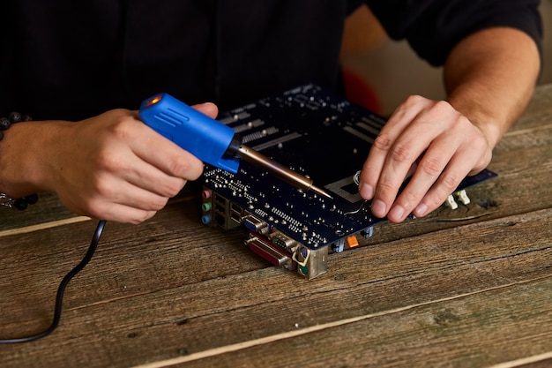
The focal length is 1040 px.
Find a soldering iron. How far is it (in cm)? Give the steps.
Location: (211, 139)
Endpoints: (142, 104), (331, 196)
Span in the image = sqrt((331 - 142)^2 + (196 - 104)^2) = 210 px
Physical span ≈ 17.6 cm
Depth = focal length * physical span / span in the image = 1040 * 17.6 / 210 = 87.2 cm
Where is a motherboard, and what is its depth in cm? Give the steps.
Location: (313, 155)
Endpoints: (207, 224), (384, 121)
Span in the image = sqrt((384 - 207)^2 + (224 - 121)^2) = 205 px
Physical span ≈ 19.5 cm
Depth = focal length * physical span / span in the image = 1040 * 19.5 / 205 = 98.9 cm
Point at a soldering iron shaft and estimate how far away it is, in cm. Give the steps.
Location: (279, 170)
Endpoints: (238, 149), (331, 198)
Span in the image = sqrt((331 - 238)^2 + (198 - 149)^2) = 105 px
Physical span ≈ 9.1 cm
Depth = focal length * physical span / span in the image = 1040 * 9.1 / 105 = 90.1 cm
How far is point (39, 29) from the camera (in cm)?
117.9
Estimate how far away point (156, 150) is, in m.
0.87
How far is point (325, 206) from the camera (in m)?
0.96
